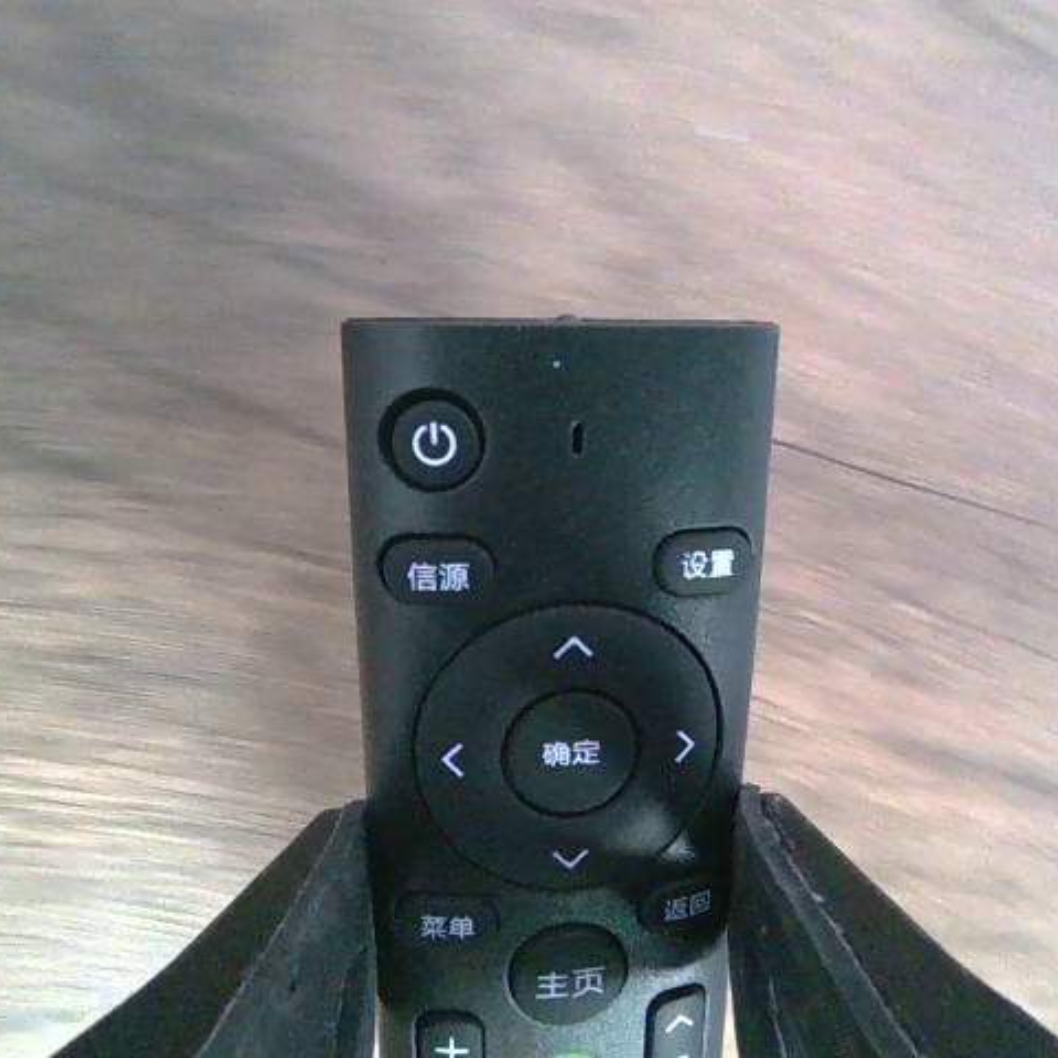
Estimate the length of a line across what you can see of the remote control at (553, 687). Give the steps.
Physical span ≈ 3.8 cm
Endpoints: (362, 687), (748, 687)
Apparent span = 748 - 362 = 386 px
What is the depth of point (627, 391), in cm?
7.6
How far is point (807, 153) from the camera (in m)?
0.218
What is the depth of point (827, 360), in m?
0.223
